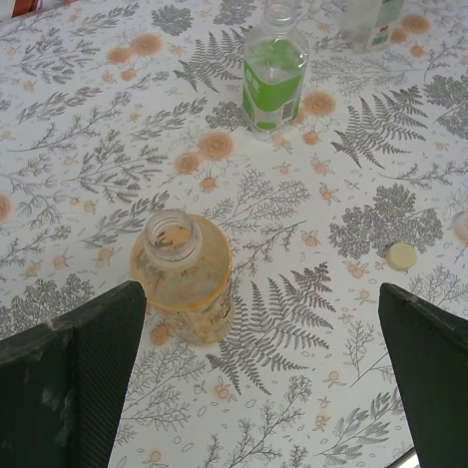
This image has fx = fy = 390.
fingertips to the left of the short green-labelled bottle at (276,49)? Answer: yes
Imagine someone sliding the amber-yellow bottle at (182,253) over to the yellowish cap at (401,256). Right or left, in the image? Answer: right
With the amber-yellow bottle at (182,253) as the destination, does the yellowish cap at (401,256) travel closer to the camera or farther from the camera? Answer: closer
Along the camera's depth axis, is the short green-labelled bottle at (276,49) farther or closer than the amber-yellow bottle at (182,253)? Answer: farther
